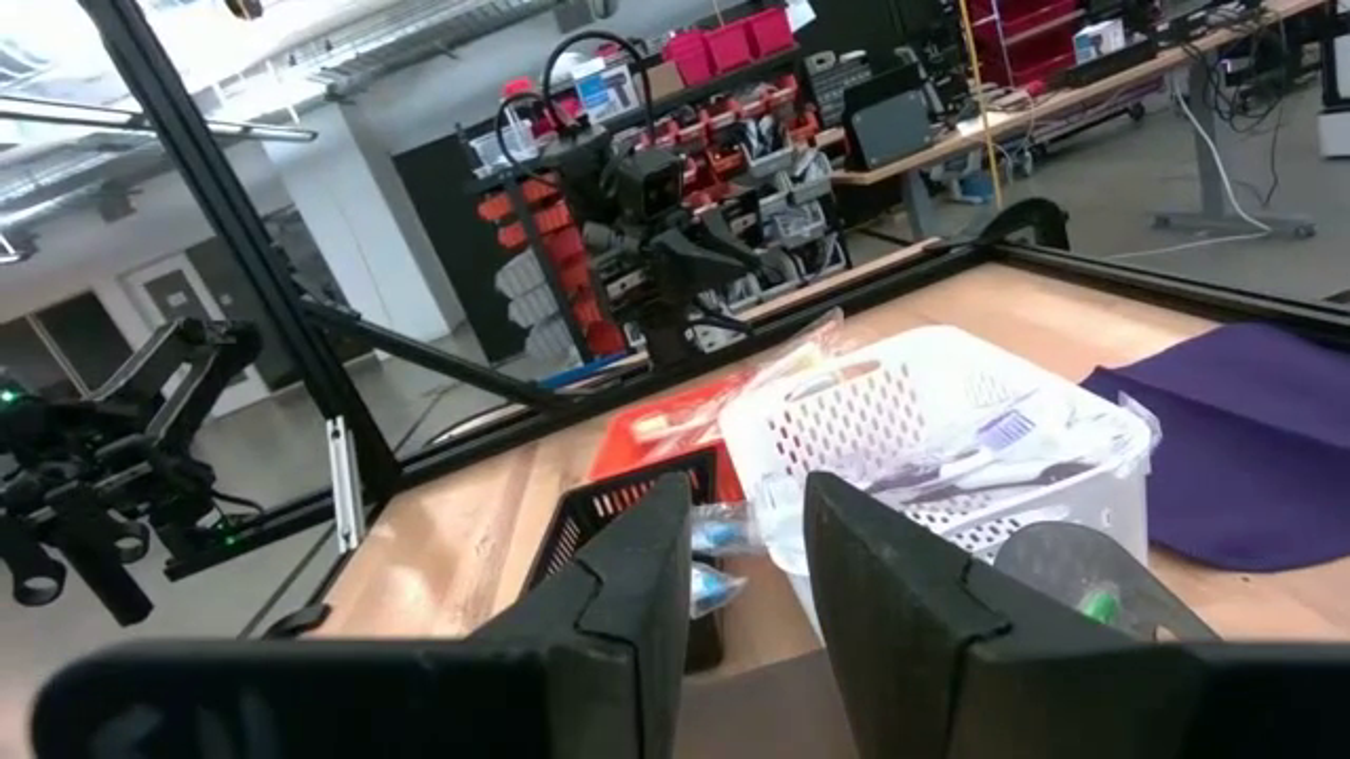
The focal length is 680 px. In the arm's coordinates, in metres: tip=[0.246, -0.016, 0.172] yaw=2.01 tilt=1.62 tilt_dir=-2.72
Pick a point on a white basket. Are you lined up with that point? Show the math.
White basket: pixel (950, 378)
Where the gripper would land if lowered vertically: below the picture
Offset right in the picture ≈ 0.114 m
Offset up in the picture ≈ 0.289 m
Picture right, in the arm's axes = (cos(yaw), sin(yaw)) = (cos(2.01), sin(2.01)) = (-0.425, 0.905)
Picture up, in the arm's axes = (-sin(yaw), cos(yaw)) = (-0.905, -0.425)
Move = offset right × picture right + offset up × picture up = 0.114 × (-0.425, 0.905) + 0.289 × (-0.905, -0.425) = (-0.310, -0.020) m
Target = tip + move = (0.246, -0.016) + (-0.310, -0.020) = (-0.064, -0.036) m
Distance to move = √((-0.310)² + (-0.020)²) = 0.311 m
Lined up (within 0.02 m)? 0.311 ≥ 0.02, so no
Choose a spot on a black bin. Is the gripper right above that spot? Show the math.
Black bin: pixel (598, 502)
Where the gripper would land if lowered vertically: below the picture
Offset right in the picture ≈ -0.124 m
Offset up in the picture ≈ 0.315 m
Picture right, in the arm's axes = (cos(yaw), sin(yaw)) = (cos(2.01), sin(2.01)) = (-0.425, 0.905)
Picture up, in the arm's axes = (-sin(yaw), cos(yaw)) = (-0.905, -0.425)
Move = offset right × picture right + offset up × picture up = -0.124 × (-0.425, 0.905) + 0.315 × (-0.905, -0.425) = (-0.232, -0.246) m
Target = tip + move = (0.246, -0.016) + (-0.232, -0.246) = (0.014, -0.262) m
Distance to move = √((-0.232)² + (-0.246)²) = 0.338 m
Lined up (within 0.02 m)? 0.338 ≥ 0.02, so no
